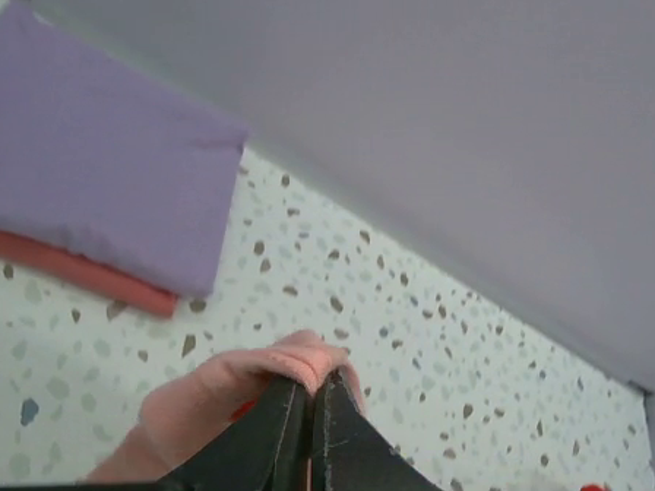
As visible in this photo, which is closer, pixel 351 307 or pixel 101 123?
pixel 101 123

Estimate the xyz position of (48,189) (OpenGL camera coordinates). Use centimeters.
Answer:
(-23.4, 4.7, -48.8)

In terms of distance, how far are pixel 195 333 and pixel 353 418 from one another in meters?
0.48

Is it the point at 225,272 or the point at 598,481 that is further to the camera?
the point at 598,481

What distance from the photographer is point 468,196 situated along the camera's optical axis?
75.5cm

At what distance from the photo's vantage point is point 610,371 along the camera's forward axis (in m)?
0.93

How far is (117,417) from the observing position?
1.561ft

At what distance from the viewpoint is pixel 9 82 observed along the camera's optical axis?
51.7cm

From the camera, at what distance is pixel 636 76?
59.5 cm

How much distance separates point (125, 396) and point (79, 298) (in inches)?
3.84

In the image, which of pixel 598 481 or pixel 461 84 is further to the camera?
pixel 598 481

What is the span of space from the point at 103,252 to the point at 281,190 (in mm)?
281

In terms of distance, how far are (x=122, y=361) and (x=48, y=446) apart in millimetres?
91

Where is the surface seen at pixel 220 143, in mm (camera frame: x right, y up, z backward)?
(-114, 107, -616)

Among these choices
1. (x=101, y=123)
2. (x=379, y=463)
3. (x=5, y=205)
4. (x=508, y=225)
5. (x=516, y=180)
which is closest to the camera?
(x=379, y=463)

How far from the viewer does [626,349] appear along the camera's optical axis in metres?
0.91

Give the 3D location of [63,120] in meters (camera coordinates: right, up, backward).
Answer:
(-0.241, 0.114, -0.533)

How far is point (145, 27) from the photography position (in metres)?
0.68

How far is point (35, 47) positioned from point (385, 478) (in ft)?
1.94

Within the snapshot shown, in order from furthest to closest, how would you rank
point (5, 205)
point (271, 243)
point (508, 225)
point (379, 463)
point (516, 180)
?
point (508, 225), point (516, 180), point (271, 243), point (5, 205), point (379, 463)

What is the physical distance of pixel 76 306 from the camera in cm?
50.7

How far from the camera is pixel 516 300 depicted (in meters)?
0.86

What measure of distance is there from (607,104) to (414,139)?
219 millimetres
